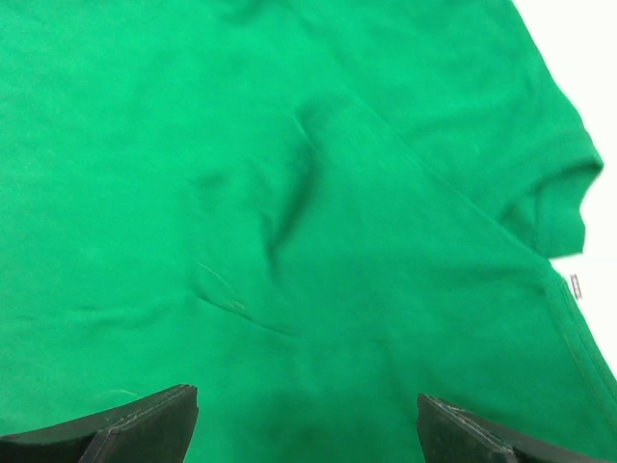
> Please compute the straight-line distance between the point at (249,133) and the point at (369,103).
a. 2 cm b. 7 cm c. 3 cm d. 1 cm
b.
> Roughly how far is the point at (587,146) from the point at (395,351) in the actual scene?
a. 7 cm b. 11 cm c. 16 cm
c.
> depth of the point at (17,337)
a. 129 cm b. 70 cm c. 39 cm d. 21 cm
d.
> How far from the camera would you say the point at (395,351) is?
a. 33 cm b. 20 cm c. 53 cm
b.
